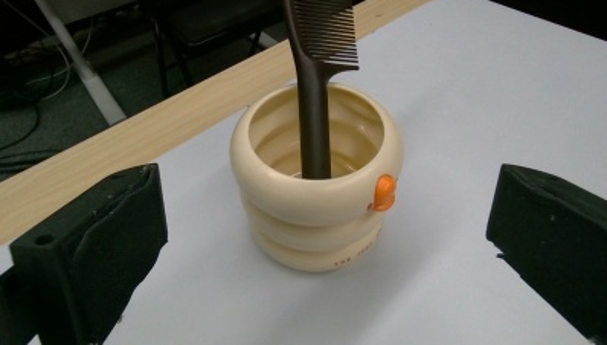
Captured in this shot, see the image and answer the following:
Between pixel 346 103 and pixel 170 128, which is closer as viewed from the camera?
pixel 346 103

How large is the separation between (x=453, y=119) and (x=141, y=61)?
1573 mm

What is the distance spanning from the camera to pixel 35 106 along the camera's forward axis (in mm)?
1357

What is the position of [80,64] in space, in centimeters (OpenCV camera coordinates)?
(-91.3, -43.9, 134.4)

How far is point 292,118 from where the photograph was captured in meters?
0.236

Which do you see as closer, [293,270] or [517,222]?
[517,222]

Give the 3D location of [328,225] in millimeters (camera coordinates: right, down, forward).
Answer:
(14, 29, 182)

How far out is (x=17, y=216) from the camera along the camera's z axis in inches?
11.66

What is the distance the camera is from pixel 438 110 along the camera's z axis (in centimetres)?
34.0

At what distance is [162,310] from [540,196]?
228mm

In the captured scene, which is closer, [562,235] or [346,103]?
[562,235]

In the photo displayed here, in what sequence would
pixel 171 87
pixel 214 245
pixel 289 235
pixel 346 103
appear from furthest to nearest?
pixel 171 87 → pixel 214 245 → pixel 346 103 → pixel 289 235

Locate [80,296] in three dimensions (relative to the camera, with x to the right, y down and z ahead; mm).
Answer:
(-41, 23, 60)

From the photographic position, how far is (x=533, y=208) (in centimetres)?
7.7

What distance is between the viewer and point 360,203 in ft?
0.561

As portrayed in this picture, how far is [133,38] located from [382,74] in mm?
1685

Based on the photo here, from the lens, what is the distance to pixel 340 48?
20.2 centimetres

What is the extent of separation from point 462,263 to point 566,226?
7.43 inches

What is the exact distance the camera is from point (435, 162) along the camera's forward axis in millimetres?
299

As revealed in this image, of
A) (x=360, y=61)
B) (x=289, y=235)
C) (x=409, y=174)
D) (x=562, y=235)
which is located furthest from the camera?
(x=360, y=61)

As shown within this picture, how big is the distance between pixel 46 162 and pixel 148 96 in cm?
114.5

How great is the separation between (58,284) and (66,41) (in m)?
1.577

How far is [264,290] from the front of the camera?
0.755 feet
